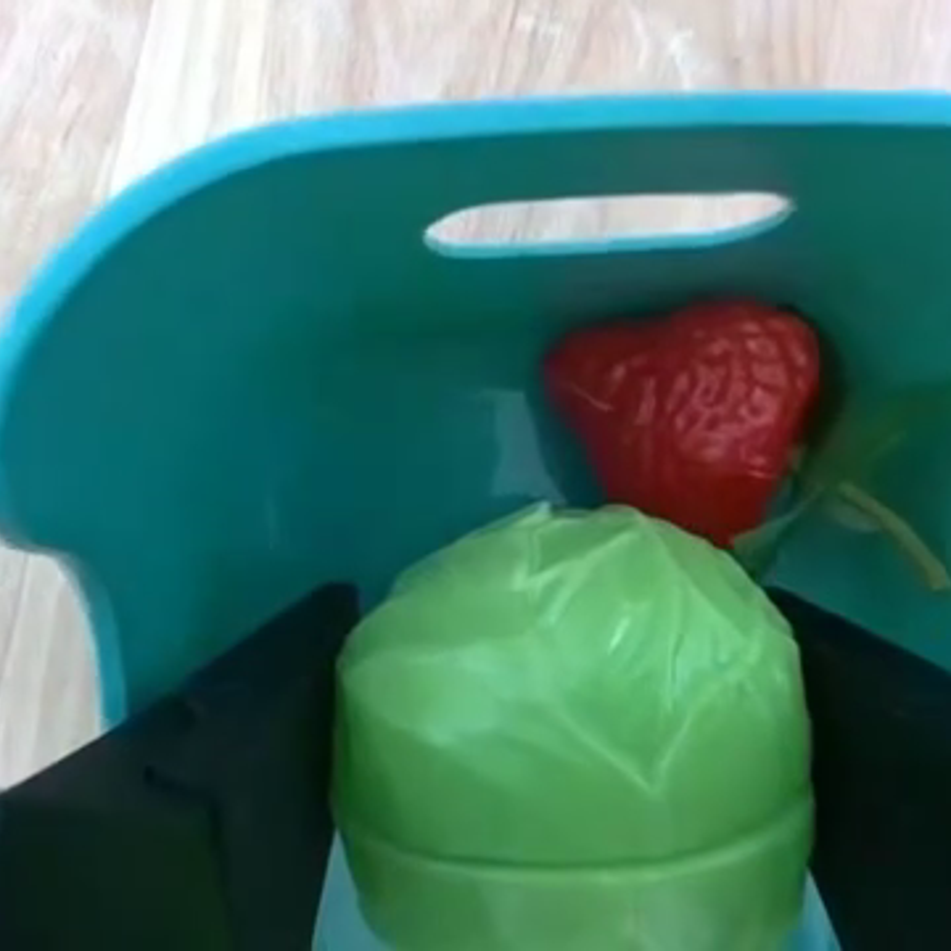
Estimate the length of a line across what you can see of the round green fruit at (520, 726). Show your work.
Real span: about 4.4 cm
Edges: (336, 726), (809, 726)
Span in pixels = 809 - 336 = 473 px
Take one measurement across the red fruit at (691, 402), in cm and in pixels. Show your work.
Real span: about 3.1 cm
Edges: (555, 346), (799, 447)
Span in pixels = sqrt((799 - 555)^2 + (447 - 346)^2) = 264 px
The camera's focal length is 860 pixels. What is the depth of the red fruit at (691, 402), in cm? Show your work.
Depth = focal length * real span / span in pixels = 860 * 3.1 / 264 = 10.1 cm
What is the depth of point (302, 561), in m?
0.113
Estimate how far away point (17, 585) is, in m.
0.110
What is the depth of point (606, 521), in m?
0.083
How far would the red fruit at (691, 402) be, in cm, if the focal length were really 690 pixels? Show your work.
Depth = focal length * real span / span in pixels = 690 * 3.1 / 264 = 8.1 cm
